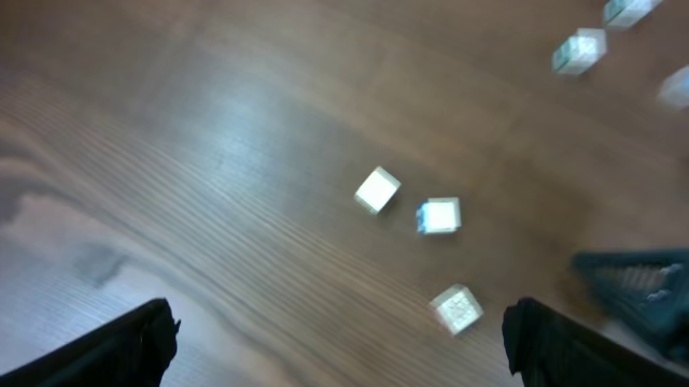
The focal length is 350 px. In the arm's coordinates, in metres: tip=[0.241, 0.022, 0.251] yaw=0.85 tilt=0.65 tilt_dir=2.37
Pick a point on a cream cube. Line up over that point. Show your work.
Cream cube: pixel (377, 191)
Spot straight below the gripper: (335, 275)
Offset right in the picture ≈ 0.040 m
Offset up in the picture ≈ 0.082 m
Picture right, in the arm's axes = (cos(yaw), sin(yaw)) = (cos(0.85), sin(0.85)) = (0.660, 0.751)
Picture up, in the arm's axes = (-sin(yaw), cos(yaw)) = (-0.751, 0.660)
Move = offset right × picture right + offset up × picture up = 0.040 × (0.660, 0.751) + 0.082 × (-0.751, 0.660) = (-0.035, 0.084) m
New position = tip + move = (0.241, 0.022) + (-0.035, 0.084) = (0.206, 0.106) m
Length of the move = √((-0.035)² + 0.084²) = 0.091 m
Already lined up (within 0.02 m)? 0.091 ≥ 0.02, so no
